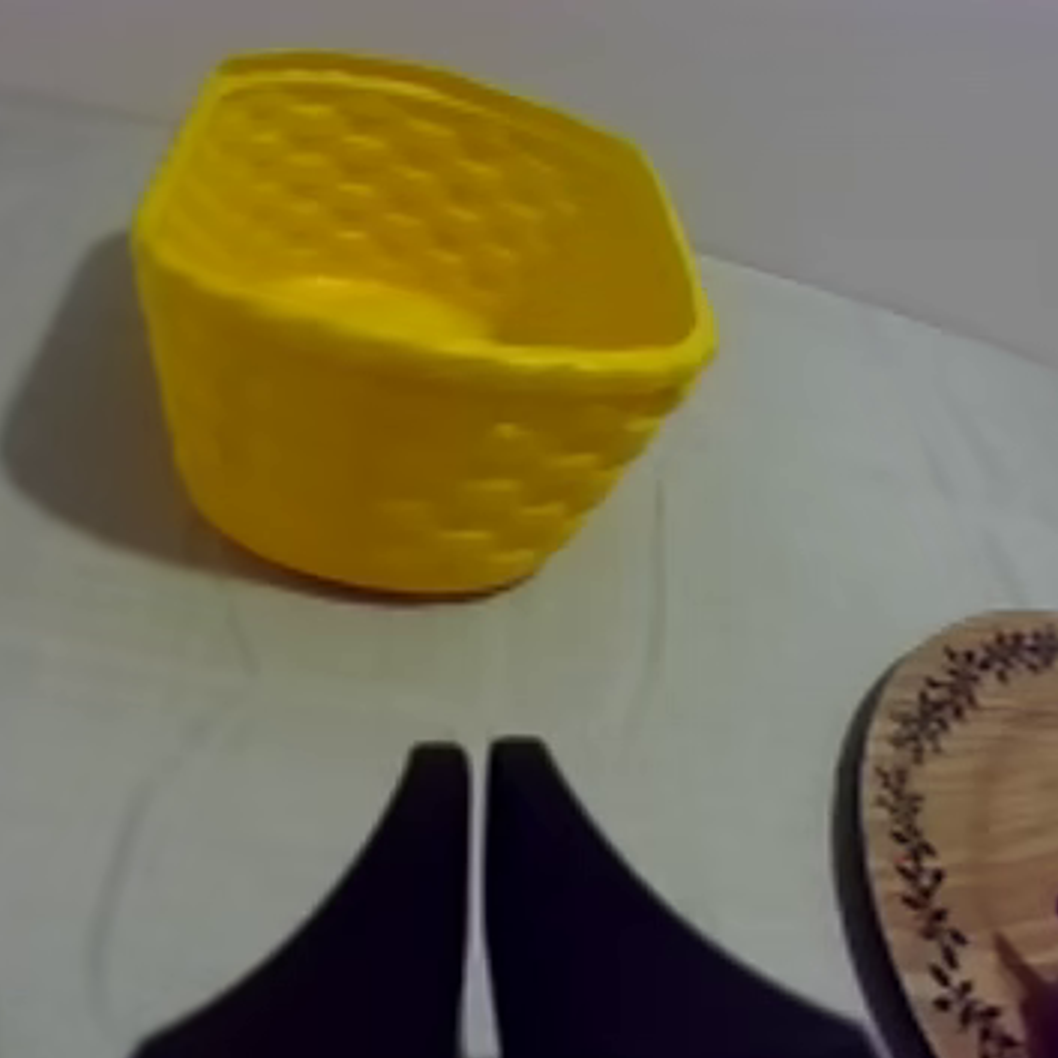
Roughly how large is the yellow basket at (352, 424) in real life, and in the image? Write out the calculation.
Actual size ≈ 17.6 cm
Edge pixels: (137, 235), (658, 425)
Apparent size = √((658 - 137)² + (425 - 235)²) = 555 px
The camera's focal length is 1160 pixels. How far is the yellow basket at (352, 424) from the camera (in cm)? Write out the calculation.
Distance from the camera = focal length × actual size / apparent size = 1160 × 17.6 / 555 = 36.8 cm
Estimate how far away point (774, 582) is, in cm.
47.9
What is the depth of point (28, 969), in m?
0.27
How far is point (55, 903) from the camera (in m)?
0.29
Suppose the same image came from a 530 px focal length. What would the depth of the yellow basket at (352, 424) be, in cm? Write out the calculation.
Distance from the camera = focal length × actual size / apparent size = 530 × 17.6 / 555 = 16.8 cm
